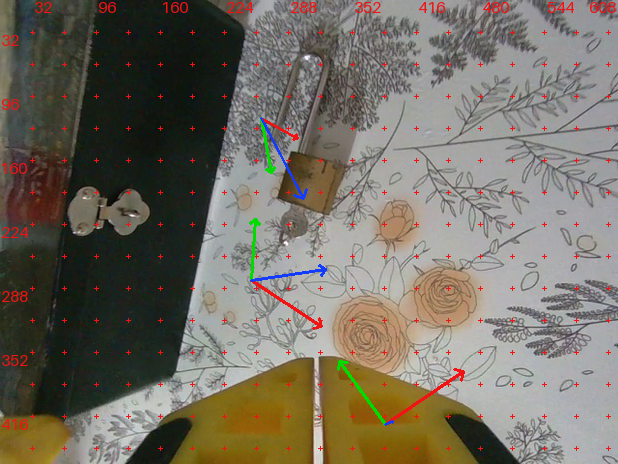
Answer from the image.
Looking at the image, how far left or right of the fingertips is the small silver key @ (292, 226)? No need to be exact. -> left 1 centimeter
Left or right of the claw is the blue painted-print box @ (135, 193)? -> left
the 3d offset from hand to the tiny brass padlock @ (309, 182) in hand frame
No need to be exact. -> left 0 centimeters; up 2 centimeters; forward 11 centimeters
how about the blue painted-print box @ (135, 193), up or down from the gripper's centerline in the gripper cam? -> up
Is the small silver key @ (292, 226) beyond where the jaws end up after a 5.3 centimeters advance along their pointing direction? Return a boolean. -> true
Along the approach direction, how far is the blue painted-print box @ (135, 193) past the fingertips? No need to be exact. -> 11 centimeters
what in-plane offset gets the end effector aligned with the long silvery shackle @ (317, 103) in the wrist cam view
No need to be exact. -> right 0 centimeters; up 5 centimeters
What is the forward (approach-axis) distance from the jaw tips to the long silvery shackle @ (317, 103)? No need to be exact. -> 14 centimeters
